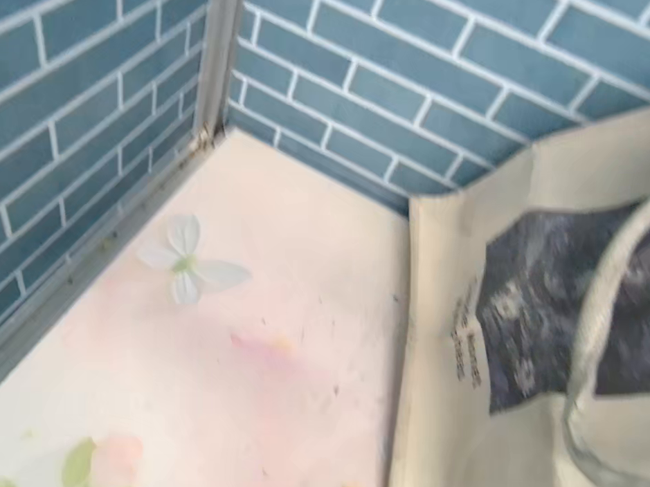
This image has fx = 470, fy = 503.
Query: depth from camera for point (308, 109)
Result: 604mm
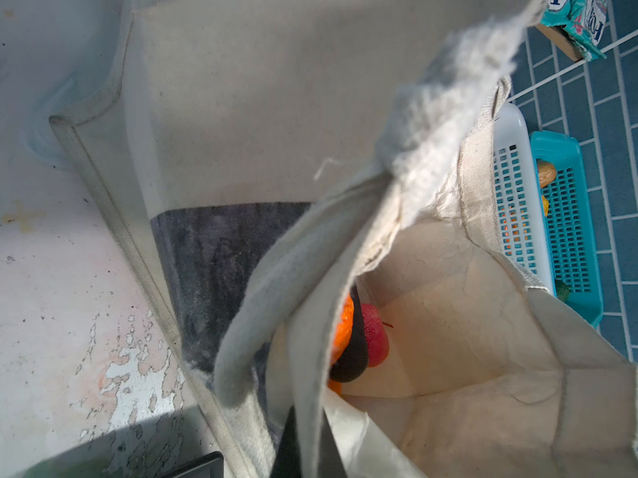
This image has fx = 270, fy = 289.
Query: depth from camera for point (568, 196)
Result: 623mm
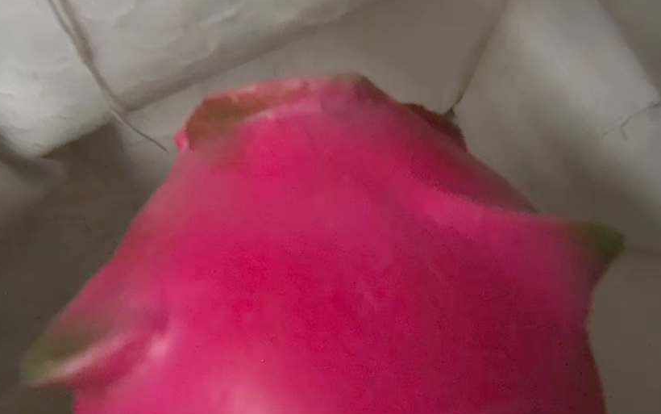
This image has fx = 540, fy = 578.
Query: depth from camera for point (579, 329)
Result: 65mm
